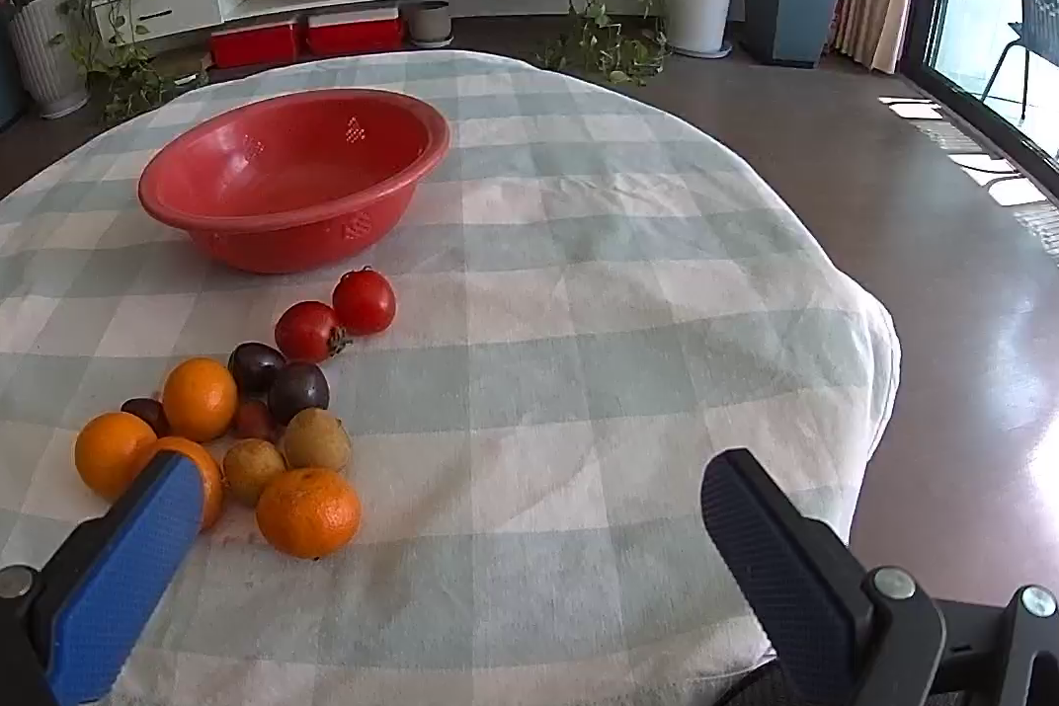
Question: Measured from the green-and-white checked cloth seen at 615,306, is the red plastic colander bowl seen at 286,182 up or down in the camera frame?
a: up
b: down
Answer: a: up

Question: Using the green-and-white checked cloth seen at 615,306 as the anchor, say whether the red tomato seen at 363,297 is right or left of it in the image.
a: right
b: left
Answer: b: left

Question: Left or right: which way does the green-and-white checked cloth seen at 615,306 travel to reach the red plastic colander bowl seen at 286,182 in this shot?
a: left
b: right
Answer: a: left

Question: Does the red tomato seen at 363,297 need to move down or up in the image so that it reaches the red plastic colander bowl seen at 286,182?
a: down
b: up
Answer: b: up

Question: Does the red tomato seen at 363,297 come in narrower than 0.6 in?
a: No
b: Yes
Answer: a: No

